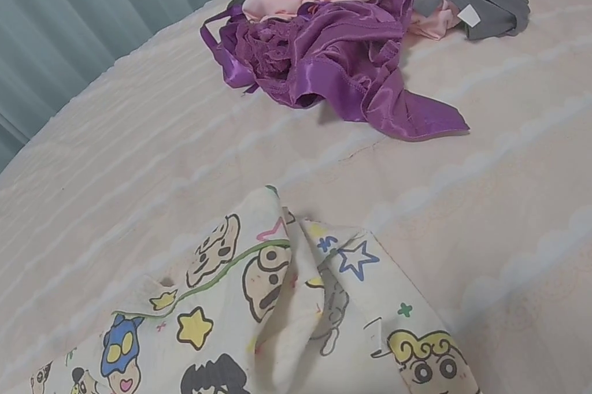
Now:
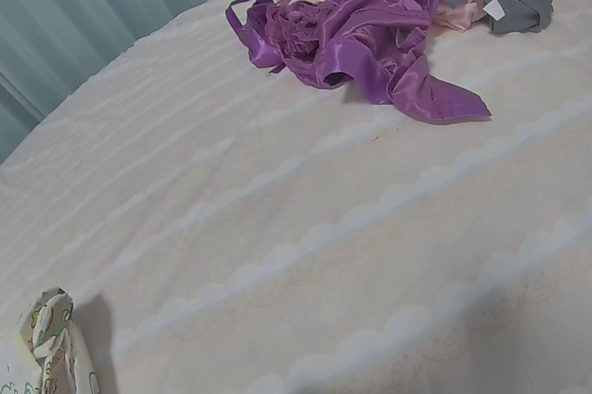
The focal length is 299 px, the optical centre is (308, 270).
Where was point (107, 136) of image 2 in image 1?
[88, 161]
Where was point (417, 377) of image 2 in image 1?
out of view
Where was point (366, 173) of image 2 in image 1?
[344, 198]
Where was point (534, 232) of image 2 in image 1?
[516, 252]
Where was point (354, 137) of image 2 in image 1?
[331, 159]
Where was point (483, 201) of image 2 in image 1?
[463, 222]
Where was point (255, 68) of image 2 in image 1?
[230, 88]
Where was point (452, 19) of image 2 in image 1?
[427, 27]
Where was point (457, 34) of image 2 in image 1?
[432, 43]
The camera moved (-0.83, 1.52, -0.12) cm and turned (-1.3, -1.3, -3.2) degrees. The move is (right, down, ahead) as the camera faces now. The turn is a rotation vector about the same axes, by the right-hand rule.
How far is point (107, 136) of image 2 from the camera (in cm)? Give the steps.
Match in image 1: (88, 161)
Lens distortion: too large to triangulate
Estimated depth: about 42.1 cm
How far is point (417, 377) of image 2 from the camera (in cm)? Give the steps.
Match in image 1: out of view, so can't triangulate
Estimated depth: about 13.6 cm
